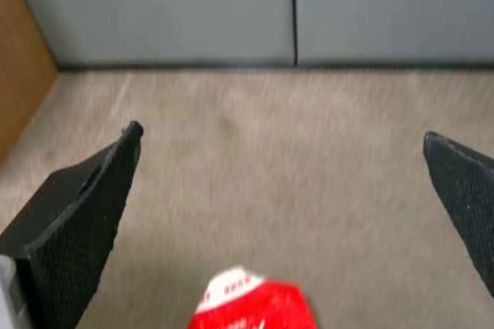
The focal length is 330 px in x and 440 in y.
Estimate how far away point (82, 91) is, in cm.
72.3
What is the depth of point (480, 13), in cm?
54.5
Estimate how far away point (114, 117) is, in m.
0.658
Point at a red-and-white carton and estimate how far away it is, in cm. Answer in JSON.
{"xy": [252, 319], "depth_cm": 35.5}
